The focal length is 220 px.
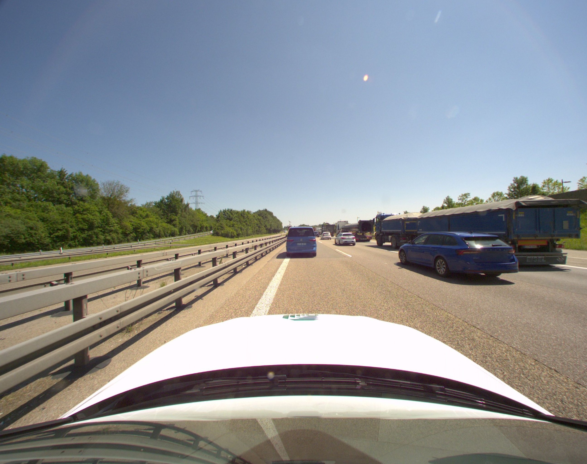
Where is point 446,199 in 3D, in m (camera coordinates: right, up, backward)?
(37.97, 7.77, -56.20)

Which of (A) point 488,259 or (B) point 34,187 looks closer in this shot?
(A) point 488,259

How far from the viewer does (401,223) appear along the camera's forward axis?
17.2 m

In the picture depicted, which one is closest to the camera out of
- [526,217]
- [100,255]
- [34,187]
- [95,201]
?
[526,217]

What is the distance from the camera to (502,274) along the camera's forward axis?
264 inches

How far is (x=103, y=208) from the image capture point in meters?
45.1

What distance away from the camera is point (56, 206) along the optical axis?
1445 inches

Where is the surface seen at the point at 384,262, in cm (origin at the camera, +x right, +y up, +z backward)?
(416, -149, -1048)

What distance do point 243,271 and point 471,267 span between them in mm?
7371

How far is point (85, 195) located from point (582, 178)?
9804cm

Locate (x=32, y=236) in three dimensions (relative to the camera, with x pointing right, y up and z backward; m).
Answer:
(-36.58, -0.82, -30.28)

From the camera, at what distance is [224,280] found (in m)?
7.18

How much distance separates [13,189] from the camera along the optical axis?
108 ft

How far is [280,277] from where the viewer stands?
7.52 metres

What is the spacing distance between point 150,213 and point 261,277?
261 ft

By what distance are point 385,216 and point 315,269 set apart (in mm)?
15907

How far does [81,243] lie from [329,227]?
181 feet

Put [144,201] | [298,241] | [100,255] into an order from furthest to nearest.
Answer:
[144,201] → [100,255] → [298,241]

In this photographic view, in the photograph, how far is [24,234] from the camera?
96.3ft

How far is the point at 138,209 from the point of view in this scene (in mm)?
62062

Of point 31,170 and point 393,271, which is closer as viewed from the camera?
point 393,271

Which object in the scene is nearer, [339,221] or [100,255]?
[100,255]

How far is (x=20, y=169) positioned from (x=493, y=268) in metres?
56.4
